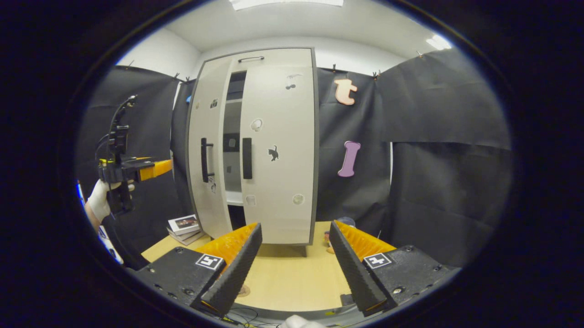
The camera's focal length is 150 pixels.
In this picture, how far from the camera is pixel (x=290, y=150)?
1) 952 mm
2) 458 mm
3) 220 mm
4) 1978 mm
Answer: 2
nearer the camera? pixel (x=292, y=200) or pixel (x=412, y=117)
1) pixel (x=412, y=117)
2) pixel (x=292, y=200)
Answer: 2
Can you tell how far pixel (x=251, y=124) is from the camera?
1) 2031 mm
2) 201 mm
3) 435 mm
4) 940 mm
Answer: 3
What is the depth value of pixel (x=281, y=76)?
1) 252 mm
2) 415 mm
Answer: 2
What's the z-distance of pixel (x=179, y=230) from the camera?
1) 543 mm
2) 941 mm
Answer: 1
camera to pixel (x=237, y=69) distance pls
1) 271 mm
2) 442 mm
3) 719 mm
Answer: 2
